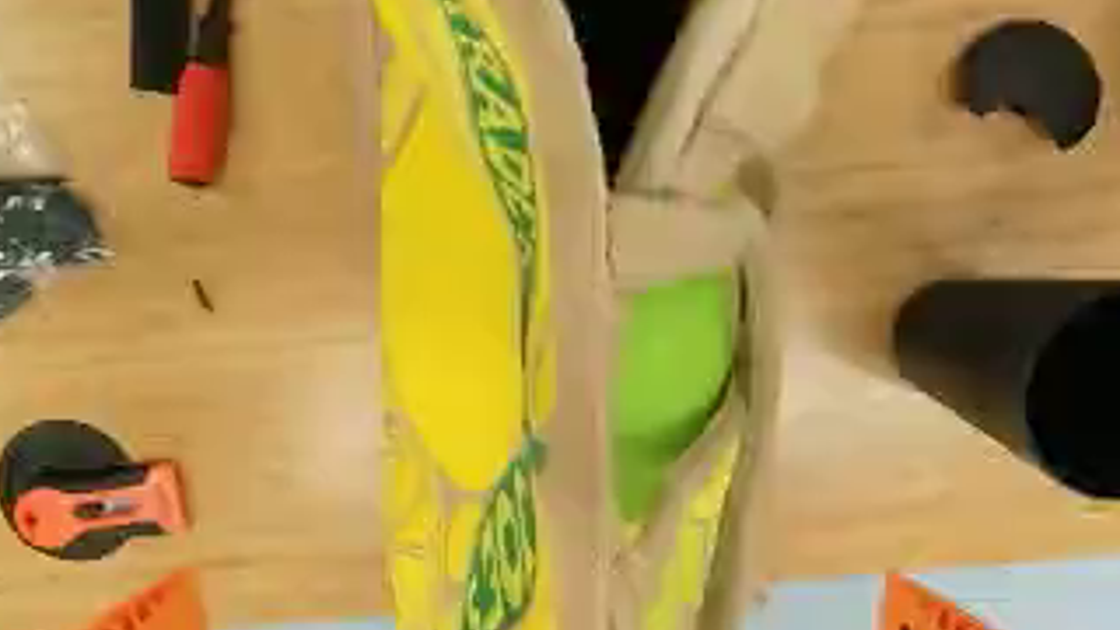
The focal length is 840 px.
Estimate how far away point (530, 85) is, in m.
0.198
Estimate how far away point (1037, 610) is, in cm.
122.3
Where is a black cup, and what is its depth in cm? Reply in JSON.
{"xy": [1111, 379], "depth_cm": 37.5}
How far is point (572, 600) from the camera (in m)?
0.232
